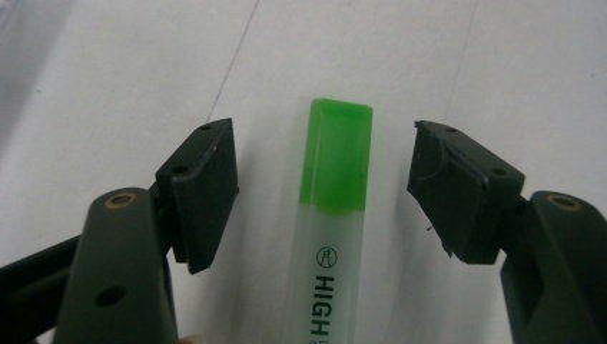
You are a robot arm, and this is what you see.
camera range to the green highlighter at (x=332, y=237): 10.5 cm
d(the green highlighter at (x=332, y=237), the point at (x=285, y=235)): 2.3 cm
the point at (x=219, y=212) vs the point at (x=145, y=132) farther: the point at (x=145, y=132)
